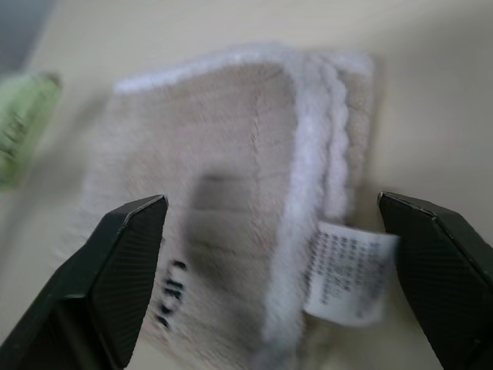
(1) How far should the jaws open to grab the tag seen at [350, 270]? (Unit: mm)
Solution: roughly 21 mm
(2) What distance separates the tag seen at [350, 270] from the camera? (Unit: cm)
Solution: roughly 8.7 cm
